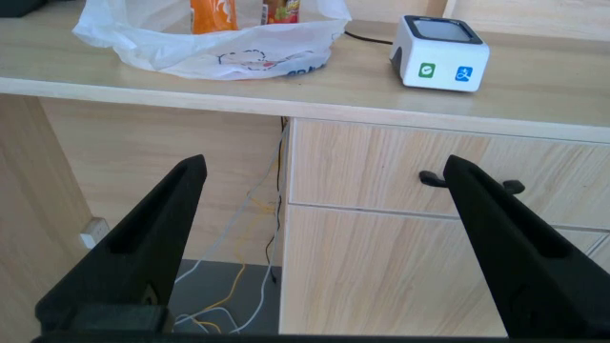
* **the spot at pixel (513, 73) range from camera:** 0.435 meters
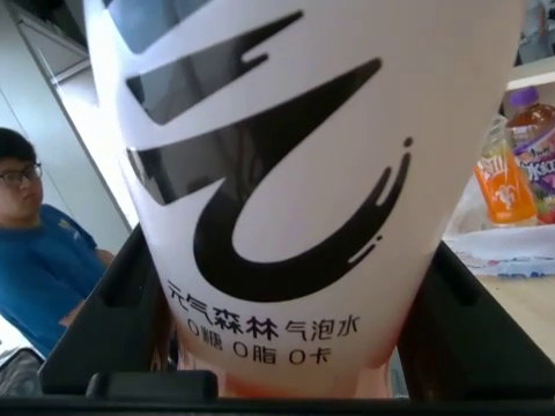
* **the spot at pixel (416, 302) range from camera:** 0.087 meters
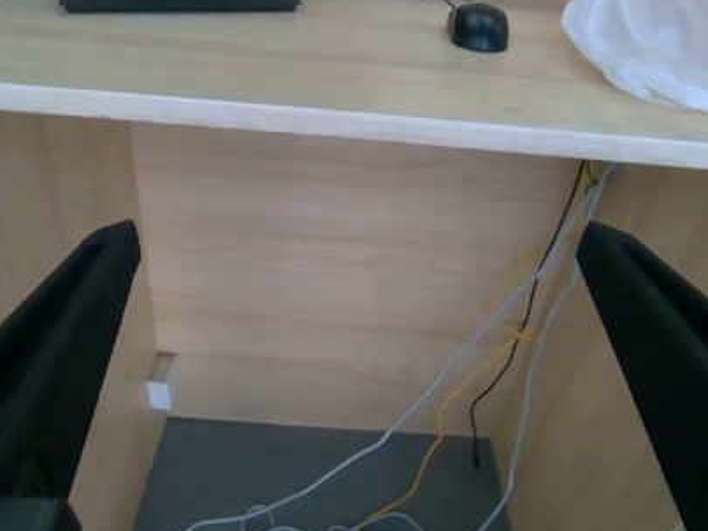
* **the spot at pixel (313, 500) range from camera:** 1.159 meters
